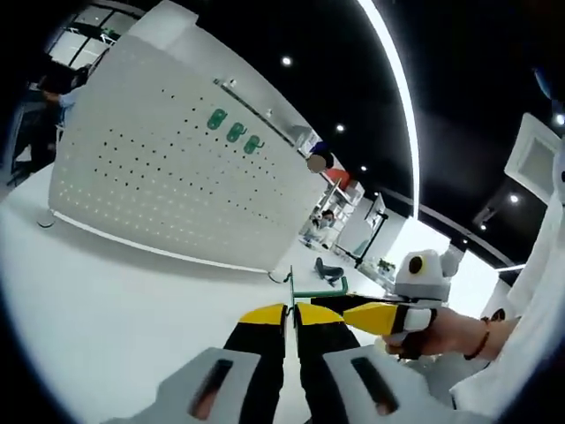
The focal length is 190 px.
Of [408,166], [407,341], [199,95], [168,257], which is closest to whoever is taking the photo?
[407,341]

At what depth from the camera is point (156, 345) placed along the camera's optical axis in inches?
6.22

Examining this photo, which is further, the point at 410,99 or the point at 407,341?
the point at 410,99

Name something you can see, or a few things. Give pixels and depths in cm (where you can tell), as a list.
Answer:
- white table [106,300]
- green hook assembly [320,293]
- white perforated mounting plate [169,177]: 30.6 cm

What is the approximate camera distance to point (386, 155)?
11.045ft

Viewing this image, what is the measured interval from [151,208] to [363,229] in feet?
18.60

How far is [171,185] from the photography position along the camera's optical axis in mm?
315

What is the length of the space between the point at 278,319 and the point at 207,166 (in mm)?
344

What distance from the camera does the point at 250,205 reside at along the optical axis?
1.516ft

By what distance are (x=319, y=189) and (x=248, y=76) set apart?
110.00 inches

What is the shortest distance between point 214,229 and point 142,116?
0.30 m

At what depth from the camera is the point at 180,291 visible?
0.30 m

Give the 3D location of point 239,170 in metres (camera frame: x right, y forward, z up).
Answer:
(-0.105, 0.400, 0.102)

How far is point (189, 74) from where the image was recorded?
23.1cm

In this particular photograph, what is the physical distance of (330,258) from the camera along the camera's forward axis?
5.491ft

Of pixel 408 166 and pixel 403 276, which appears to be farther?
pixel 408 166

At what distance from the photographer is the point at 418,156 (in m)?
2.17

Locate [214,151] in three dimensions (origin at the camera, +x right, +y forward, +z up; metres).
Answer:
(-0.146, 0.343, 0.132)
